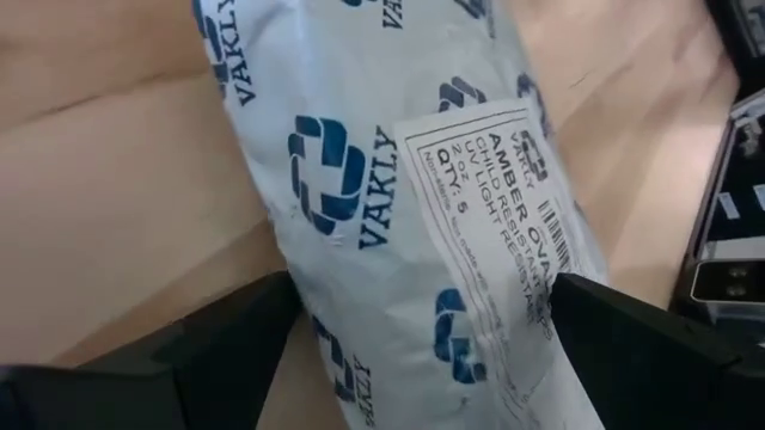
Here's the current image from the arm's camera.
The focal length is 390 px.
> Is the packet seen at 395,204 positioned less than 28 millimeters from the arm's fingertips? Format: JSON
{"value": false}
